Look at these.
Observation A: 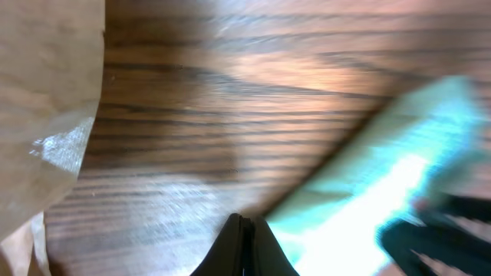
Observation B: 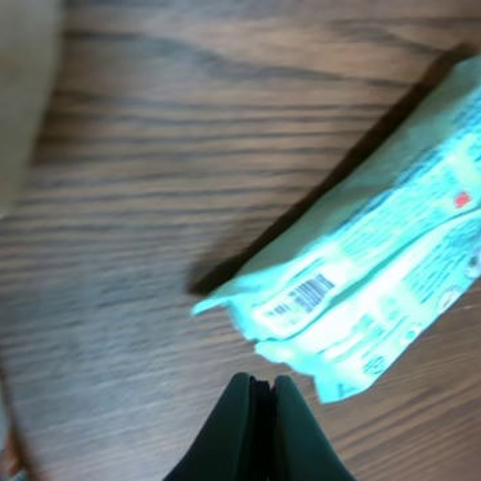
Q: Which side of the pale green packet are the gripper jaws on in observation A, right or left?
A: Left.
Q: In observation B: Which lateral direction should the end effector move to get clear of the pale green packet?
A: Left.
